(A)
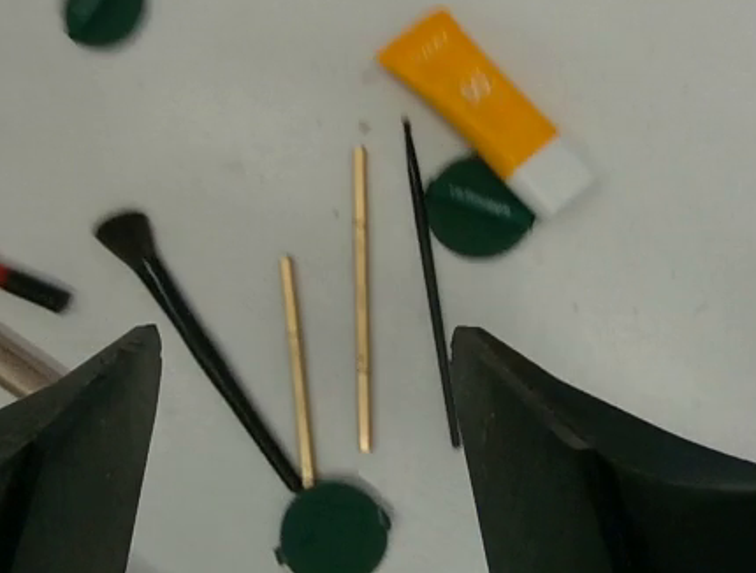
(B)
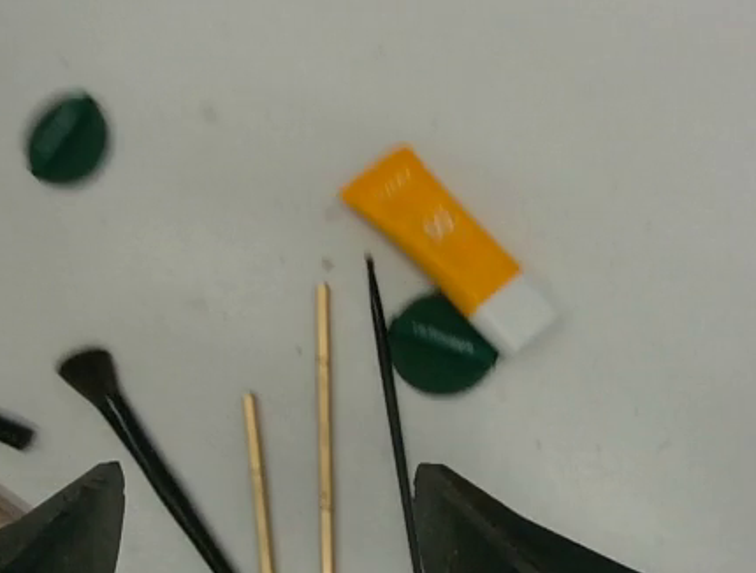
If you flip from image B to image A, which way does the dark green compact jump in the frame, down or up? Up
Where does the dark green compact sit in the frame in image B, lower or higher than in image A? Lower
